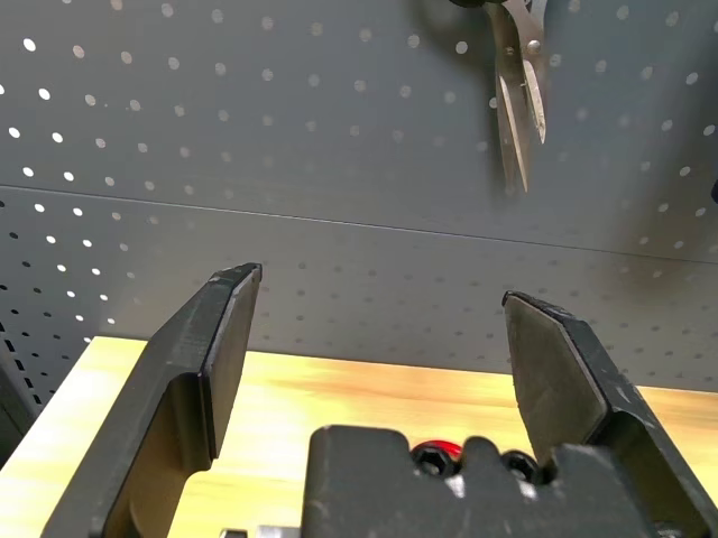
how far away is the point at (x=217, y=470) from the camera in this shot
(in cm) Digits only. 27.4
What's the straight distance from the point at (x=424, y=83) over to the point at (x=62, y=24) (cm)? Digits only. 17.9
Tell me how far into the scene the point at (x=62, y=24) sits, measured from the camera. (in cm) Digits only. 21.4
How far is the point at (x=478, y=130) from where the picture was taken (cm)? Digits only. 24.0
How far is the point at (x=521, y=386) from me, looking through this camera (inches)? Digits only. 4.4
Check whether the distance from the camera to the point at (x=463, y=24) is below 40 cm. yes
